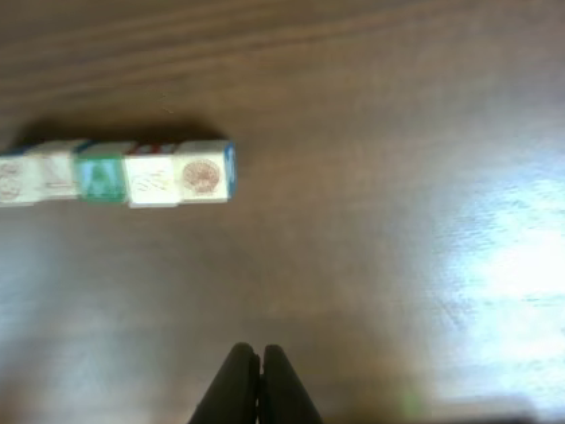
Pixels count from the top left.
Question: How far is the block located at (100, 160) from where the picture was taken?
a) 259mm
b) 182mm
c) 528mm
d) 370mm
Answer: a) 259mm

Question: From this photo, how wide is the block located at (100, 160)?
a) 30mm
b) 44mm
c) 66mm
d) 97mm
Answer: a) 30mm

